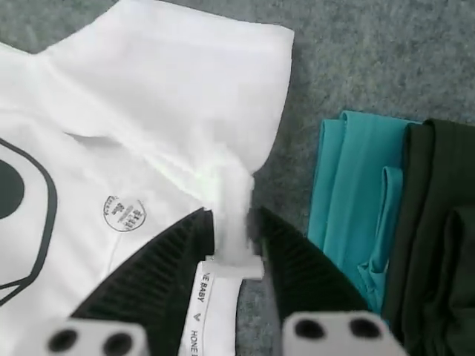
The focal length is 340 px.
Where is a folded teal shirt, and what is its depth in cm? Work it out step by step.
Position in the image: (356, 200)
Edges: (311, 198), (396, 217)
Size in pixels = sqrt((396 - 311)**2 + (217 - 198)**2) = 87 px
Physical size ~ 4.6 cm
Distance = focal length * physical size / size in pixels = 340 * 4.6 / 87 = 18.0 cm
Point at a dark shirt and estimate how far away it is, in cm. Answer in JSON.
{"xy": [438, 222], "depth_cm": 17.5}
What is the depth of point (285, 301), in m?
0.09
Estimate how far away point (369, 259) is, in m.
0.20
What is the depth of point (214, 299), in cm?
19.6
